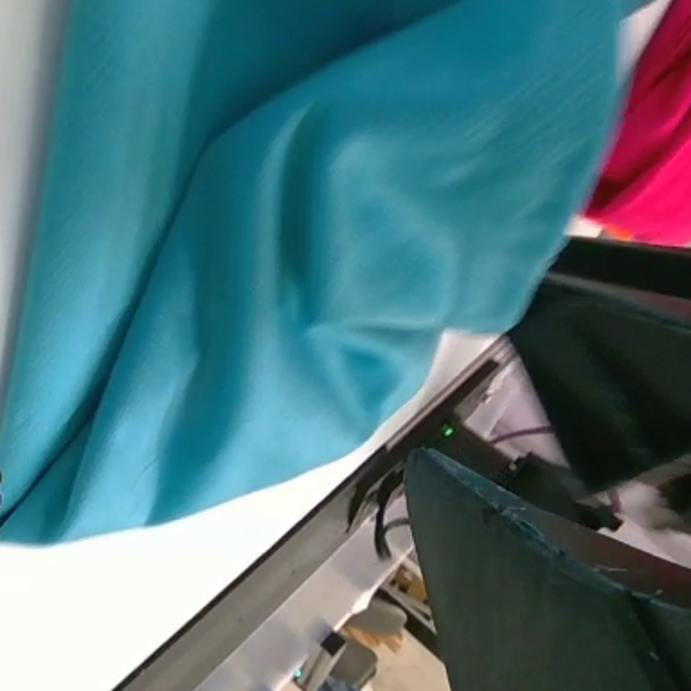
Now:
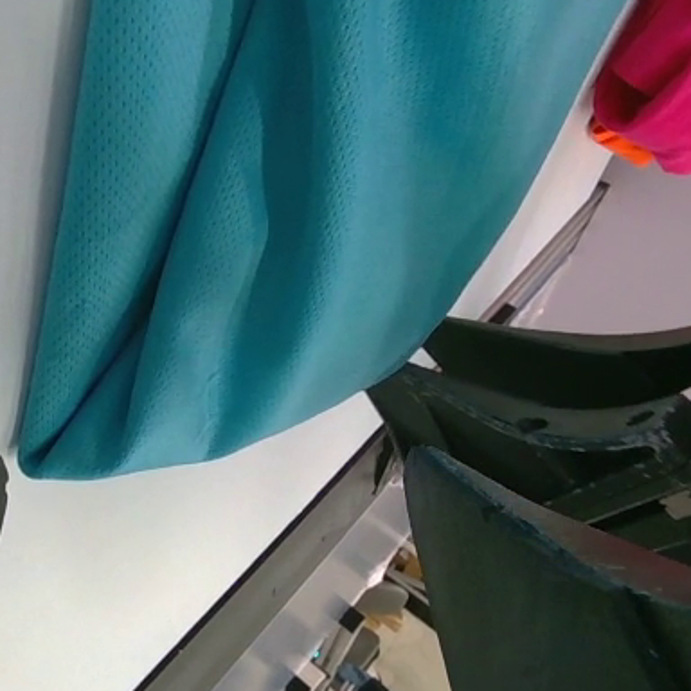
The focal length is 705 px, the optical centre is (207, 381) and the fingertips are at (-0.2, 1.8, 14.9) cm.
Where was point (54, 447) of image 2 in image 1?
[11, 517]
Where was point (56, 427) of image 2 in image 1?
[13, 501]
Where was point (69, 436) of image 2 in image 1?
[22, 510]
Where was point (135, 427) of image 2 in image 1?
[77, 506]
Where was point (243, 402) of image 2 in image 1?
[177, 486]
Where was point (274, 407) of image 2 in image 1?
[200, 490]
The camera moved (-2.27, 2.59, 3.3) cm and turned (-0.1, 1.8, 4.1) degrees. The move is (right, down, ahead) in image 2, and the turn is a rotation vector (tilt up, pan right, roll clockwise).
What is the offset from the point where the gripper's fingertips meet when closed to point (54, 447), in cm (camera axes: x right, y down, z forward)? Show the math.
Match in image 1: (11, 517)
Lens distortion: small
Without the rotation = (11, 517) rotated by (0.1, -1.8, -4.1) degrees = (-3, 532)
Shift in y = 532 - 447 = 85 px
Pixels from centre = 532 - 381 = 151 px
Depth = (focal length × move down - pixels from centre × move ahead) / shift = (705 × 2.59 - 151 × 3.3) / 85 = (1825.95 - 498.3) / 85 = 1327.65 / 85 = 15.6 cm
Right of the camera = (x - centre x) × depth / focal length = (54 - 207) × 15.6 / 705 = -3.4 cm
Down from the camera = (y - centre y) × depth / focal length = (447 - 381) × 15.6 / 705 = 1.5 cm
Offset = (right, down, depth) - fingertips = (-3.4, 1.5, 15.6) - (-0.2, 1.8, 14.9) = (-3.2, -0.3, 0.7) cm
Is that point where the fingertips would close? maybe
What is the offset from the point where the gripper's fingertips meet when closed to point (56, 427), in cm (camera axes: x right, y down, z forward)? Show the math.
Match in image 1: (13, 501)
Lens distortion: small
Without the rotation = (13, 501) rotated by (0.1, -1.8, -4.1) degrees = (-2, 515)
Shift in y = 515 - 427 = 88 px
Pixels from centre = 515 - 381 = 134 px
Depth = (focal length × move down - pixels from centre × move ahead) / shift = (705 × 2.59 - 134 × 3.3) / 88 = (1825.95 - 442.2) / 88 = 1383.75 / 88 = 15.7 cm
Right of the camera = (x - centre x) × depth / focal length = (56 - 207) × 15.7 / 705 = -3.4 cm
Down from the camera = (y - centre y) × depth / focal length = (427 - 381) × 15.7 / 705 = 1.0 cm
Offset = (right, down, depth) - fingertips = (-3.4, 1.0, 15.7) - (-0.2, 1.8, 14.9) = (-3.2, -0.8, 0.8) cm
Is that point where the fingertips would close? maybe
